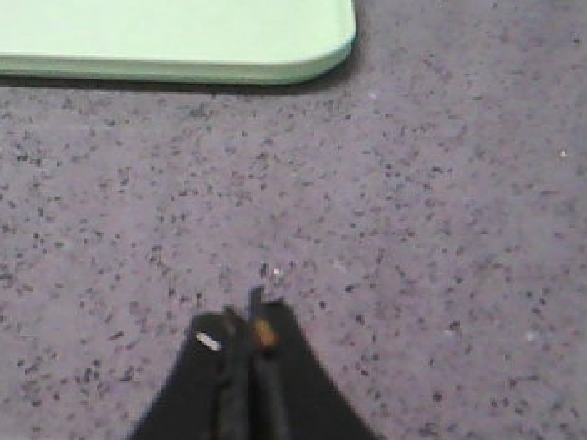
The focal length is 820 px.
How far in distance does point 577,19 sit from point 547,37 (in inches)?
1.04

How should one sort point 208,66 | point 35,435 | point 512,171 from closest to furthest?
1. point 35,435
2. point 512,171
3. point 208,66

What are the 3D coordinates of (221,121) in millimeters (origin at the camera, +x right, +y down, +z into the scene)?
(-25, -35, 287)

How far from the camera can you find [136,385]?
0.627ft

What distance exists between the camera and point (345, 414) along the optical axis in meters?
0.087

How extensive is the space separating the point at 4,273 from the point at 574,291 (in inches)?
5.93

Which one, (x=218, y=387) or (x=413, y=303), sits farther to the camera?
(x=413, y=303)

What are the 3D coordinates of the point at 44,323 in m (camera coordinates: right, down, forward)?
(-0.062, 0.026, 0.205)

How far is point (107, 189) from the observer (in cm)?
25.2

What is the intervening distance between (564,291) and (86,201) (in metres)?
0.137

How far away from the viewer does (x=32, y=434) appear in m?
0.179

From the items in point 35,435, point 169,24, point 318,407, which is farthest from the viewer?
point 169,24

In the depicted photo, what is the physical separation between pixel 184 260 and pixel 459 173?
3.74 inches

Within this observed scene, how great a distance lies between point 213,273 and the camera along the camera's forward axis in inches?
8.80

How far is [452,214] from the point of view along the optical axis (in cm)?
24.9

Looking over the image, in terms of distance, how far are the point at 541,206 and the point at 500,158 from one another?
0.027 m

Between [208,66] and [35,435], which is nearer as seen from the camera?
[35,435]

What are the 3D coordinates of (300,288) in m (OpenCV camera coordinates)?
(0.002, 0.018, 0.220)

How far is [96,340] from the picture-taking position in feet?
0.662

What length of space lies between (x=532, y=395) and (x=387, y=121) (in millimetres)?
122

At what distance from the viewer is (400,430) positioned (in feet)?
0.610

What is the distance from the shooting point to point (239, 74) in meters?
0.298

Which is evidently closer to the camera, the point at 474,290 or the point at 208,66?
the point at 474,290
